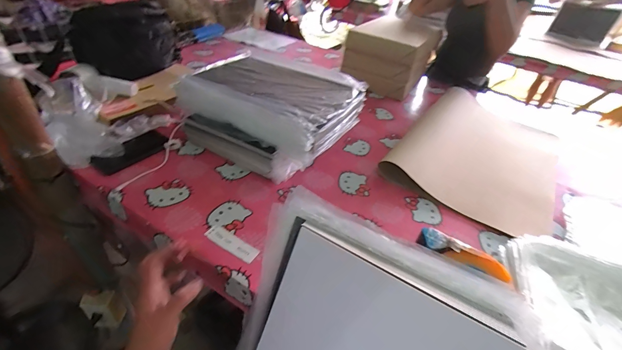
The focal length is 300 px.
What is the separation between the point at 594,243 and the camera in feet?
2.027

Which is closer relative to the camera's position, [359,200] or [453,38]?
[359,200]

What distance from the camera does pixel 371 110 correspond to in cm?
101.4

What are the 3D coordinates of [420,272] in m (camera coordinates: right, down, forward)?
(0.129, 0.115, 0.356)

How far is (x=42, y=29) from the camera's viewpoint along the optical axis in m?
1.157

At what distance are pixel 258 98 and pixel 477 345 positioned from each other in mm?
612

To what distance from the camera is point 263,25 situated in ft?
5.507

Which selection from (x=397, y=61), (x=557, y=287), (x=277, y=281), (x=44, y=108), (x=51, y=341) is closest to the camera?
(x=277, y=281)

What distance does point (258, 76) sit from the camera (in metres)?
0.799

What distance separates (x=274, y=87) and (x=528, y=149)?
693 millimetres

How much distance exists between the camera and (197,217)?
57.9 cm

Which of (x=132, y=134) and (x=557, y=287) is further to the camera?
(x=132, y=134)

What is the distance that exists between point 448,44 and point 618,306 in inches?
46.33

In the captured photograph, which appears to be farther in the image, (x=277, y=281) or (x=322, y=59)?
(x=322, y=59)

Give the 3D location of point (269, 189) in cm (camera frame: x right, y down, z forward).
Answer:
(-9.1, 3.3, 66.4)

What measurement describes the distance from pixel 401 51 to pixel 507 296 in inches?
33.04

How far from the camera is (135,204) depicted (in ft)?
1.940

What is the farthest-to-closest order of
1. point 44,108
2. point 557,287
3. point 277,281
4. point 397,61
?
point 397,61 > point 44,108 > point 557,287 > point 277,281

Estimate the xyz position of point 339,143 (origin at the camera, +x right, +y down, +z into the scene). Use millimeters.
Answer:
(79, -88, 837)

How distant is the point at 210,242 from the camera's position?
0.542 m

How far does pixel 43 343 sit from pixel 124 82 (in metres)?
1.110

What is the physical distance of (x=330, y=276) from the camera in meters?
0.396

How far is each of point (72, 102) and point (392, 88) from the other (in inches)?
36.07
